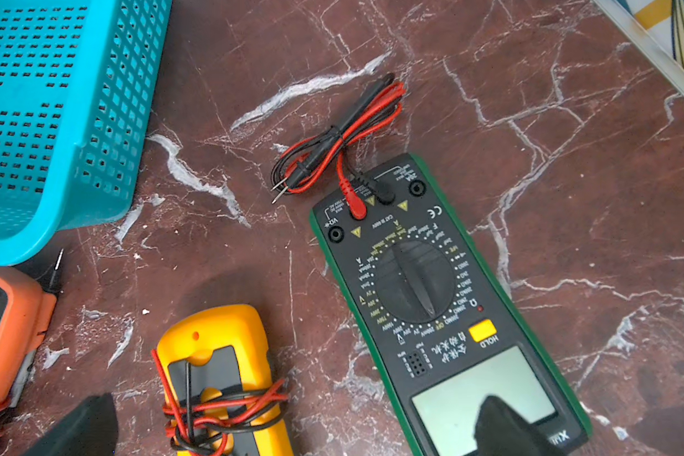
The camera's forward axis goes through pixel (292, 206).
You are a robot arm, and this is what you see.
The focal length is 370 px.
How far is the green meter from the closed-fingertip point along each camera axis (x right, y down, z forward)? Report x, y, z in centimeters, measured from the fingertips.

[9.1, 2.5, 11.0]

